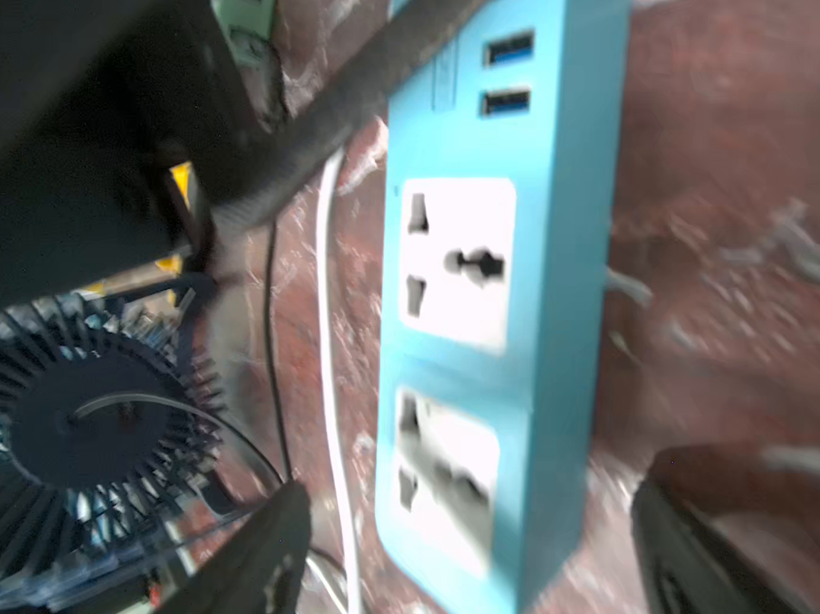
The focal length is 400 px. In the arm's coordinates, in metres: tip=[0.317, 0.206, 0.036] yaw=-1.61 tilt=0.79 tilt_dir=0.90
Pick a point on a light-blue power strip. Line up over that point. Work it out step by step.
Light-blue power strip: pixel (505, 117)
Spot straight below the gripper: (472, 500)
Error right in the picture ≈ 0.013 m
Error up in the picture ≈ 0.080 m
Picture right, in the arm's axes = (cos(yaw), sin(yaw)) = (cos(-1.61), sin(-1.61)) = (-0.039, -0.999)
Picture up, in the arm's axes = (-sin(yaw), cos(yaw)) = (0.999, -0.039)
Move = error right × picture right + error up × picture up = 0.013 × (-0.039, -0.999) + 0.080 × (0.999, -0.039) = (0.079, -0.016) m
New position = tip + move = (0.317, 0.206) + (0.079, -0.016) = (0.396, 0.190) m
Length of the move = √(0.079² + (-0.016)²) = 0.081 m
Already lined up (within 0.02 m)? 0.081 ≥ 0.02, so no
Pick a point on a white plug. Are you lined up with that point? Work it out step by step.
White plug: pixel (458, 216)
Spot straight below the gripper: (472, 500)
Error right in the picture ≈ 0.001 m
Error up in the picture ≈ 0.062 m
Picture right, in the arm's axes = (cos(yaw), sin(yaw)) = (cos(-1.61), sin(-1.61)) = (-0.039, -0.999)
Picture up, in the arm's axes = (-sin(yaw), cos(yaw)) = (0.999, -0.039)
Move = error right × picture right + error up × picture up = 0.001 × (-0.039, -0.999) + 0.062 × (0.999, -0.039) = (0.062, -0.003) m
New position = tip + move = (0.317, 0.206) + (0.062, -0.003) = (0.379, 0.203) m
Length of the move = √(0.062² + (-0.003)²) = 0.062 m
Lined up (within 0.02 m)? 0.062 ≥ 0.02, so no
